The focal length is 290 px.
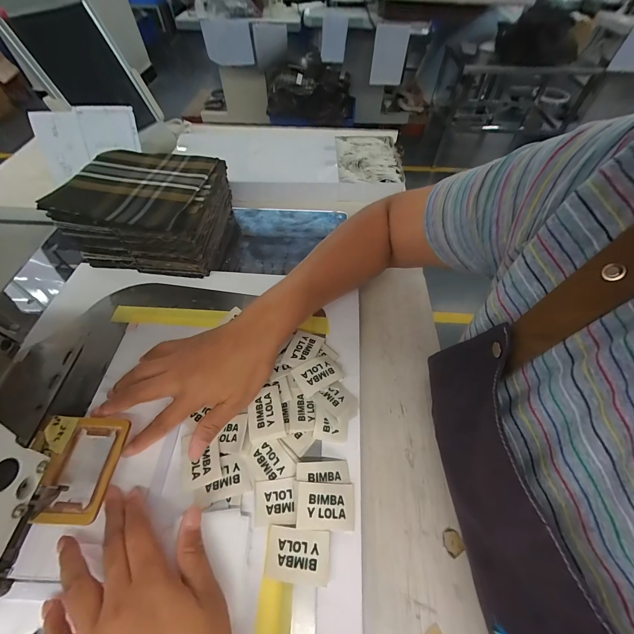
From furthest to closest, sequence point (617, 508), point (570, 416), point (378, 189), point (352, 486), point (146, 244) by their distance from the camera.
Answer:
1. point (378, 189)
2. point (146, 244)
3. point (352, 486)
4. point (570, 416)
5. point (617, 508)

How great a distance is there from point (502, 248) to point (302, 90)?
2.09 m

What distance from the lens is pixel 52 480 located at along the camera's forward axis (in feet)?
0.79

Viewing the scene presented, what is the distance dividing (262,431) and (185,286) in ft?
0.75

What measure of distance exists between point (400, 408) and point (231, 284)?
10.33 inches

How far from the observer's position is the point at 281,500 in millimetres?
251

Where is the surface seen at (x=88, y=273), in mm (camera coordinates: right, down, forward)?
(-319, -60, 402)

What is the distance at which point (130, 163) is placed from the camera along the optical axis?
400mm

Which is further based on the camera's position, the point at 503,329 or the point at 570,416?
the point at 503,329

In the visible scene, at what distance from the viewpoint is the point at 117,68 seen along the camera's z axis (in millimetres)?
512

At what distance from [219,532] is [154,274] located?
1.050 feet

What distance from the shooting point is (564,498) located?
175mm

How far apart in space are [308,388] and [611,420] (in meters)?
0.22

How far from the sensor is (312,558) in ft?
0.74

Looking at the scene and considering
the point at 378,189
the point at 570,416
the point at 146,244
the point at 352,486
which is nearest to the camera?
the point at 570,416

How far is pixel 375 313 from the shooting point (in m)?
0.39

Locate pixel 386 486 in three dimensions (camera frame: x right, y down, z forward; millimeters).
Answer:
(67, 163, 278)

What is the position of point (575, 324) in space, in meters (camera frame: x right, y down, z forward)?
(0.167, 0.005, 0.186)

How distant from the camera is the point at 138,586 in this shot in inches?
7.32

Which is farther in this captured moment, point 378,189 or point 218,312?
point 378,189

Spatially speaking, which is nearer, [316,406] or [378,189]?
[316,406]

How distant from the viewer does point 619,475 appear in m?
0.15

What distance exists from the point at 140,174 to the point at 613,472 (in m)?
0.53
